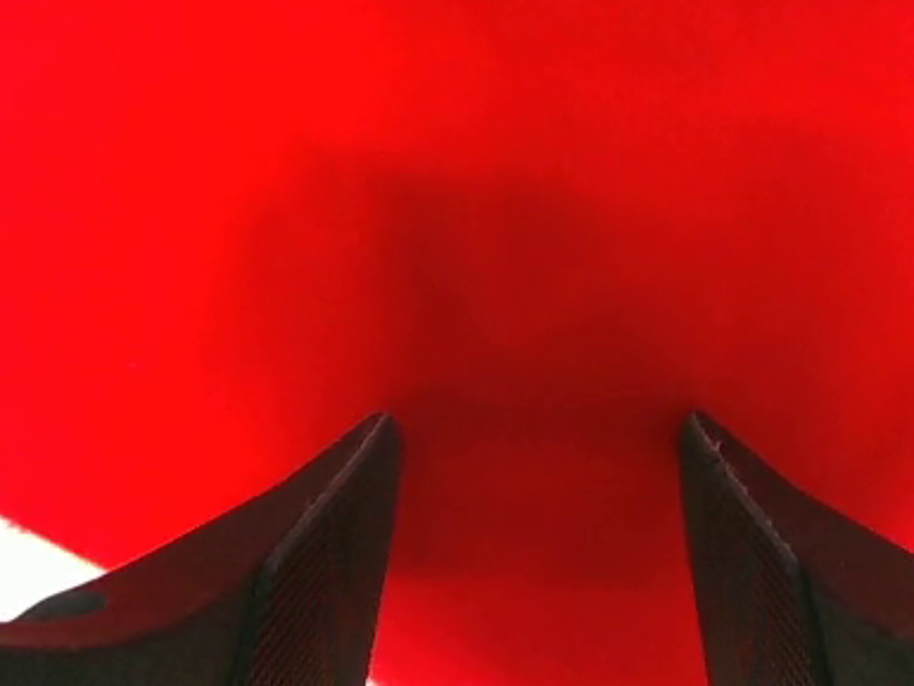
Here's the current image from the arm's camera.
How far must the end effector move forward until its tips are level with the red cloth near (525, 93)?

~3.2 cm

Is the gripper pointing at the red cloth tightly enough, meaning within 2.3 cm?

no

